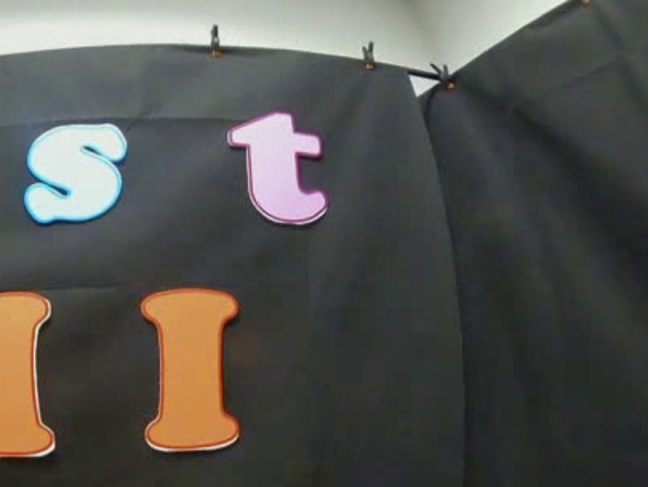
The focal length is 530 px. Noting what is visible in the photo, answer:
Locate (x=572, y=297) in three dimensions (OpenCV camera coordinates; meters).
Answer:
(0.475, 0.080, 0.894)

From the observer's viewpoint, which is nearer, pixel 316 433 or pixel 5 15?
pixel 316 433

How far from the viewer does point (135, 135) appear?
3.279ft

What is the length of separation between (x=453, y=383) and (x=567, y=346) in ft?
0.868

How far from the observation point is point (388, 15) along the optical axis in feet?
5.390

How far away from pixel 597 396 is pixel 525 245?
376 millimetres

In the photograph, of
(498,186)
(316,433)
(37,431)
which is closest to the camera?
(37,431)

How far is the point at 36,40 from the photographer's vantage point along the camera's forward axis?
1160 millimetres

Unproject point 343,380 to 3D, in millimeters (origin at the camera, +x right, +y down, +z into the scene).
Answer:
(40, 289, 936)

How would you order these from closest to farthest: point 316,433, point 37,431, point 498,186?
point 37,431, point 316,433, point 498,186

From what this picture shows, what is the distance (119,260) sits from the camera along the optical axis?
878 millimetres

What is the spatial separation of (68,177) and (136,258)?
0.243 meters

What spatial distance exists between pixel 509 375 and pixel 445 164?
1.930 feet

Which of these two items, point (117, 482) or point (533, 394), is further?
point (533, 394)

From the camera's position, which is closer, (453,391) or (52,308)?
(52,308)

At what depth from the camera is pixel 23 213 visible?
849mm

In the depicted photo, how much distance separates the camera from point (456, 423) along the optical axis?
98.0 cm

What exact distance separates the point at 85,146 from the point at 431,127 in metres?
0.842

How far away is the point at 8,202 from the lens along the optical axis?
2.780ft

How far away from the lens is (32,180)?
872mm

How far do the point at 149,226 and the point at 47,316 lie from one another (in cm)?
26.9

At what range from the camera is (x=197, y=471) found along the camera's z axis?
77.9 centimetres

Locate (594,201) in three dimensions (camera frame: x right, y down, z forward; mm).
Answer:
(522, -130, 893)
